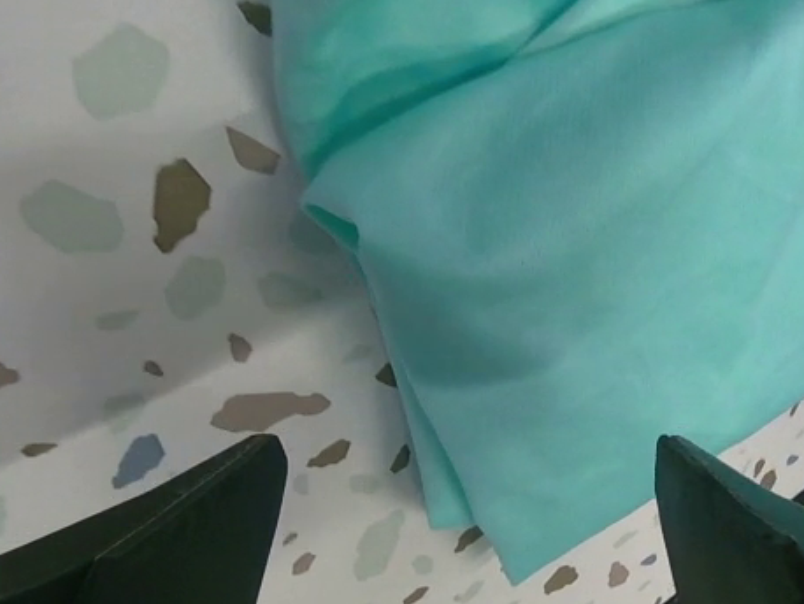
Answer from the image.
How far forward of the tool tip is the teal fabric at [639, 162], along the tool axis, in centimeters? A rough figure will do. 5 centimeters along the approach axis.
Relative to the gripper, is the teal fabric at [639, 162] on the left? No
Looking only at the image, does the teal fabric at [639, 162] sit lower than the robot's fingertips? No.
